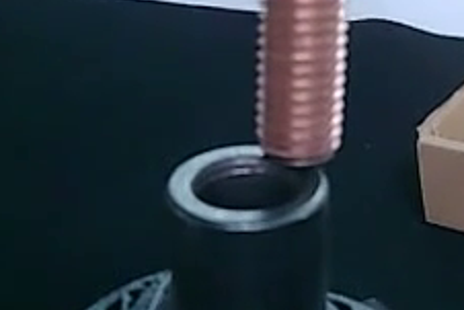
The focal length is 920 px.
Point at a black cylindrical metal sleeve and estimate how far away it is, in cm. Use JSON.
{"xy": [247, 302], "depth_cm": 11.0}
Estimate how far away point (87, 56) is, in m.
0.597
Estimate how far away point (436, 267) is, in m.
0.359
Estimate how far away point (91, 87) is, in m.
0.554
